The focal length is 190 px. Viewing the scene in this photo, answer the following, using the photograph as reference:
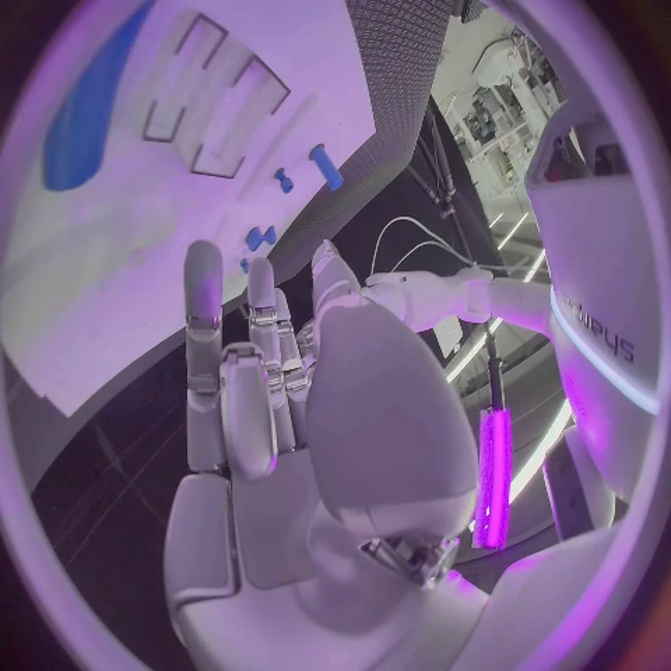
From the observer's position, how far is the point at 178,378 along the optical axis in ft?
2.117

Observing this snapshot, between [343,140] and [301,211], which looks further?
[301,211]

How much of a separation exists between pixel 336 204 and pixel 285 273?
307mm

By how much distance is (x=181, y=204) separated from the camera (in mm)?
109

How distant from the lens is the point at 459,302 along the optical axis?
15.82 inches

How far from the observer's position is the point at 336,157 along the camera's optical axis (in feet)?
0.739

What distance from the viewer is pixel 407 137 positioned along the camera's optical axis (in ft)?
0.997

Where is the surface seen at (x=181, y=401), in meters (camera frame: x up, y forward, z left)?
(-0.227, 0.629, 0.622)

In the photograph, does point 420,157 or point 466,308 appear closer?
point 466,308

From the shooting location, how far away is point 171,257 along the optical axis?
0.467ft

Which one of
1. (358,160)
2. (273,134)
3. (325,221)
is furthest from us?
(325,221)

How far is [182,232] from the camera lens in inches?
5.23

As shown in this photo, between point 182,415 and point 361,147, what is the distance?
3.001 feet

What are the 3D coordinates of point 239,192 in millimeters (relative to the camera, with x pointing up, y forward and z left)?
(112, 153, 88)

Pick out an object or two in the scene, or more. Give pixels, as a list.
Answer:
- white task board (133, 267)

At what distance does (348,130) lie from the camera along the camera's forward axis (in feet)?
0.610

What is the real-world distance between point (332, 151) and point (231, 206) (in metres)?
0.143

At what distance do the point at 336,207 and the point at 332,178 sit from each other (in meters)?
0.288
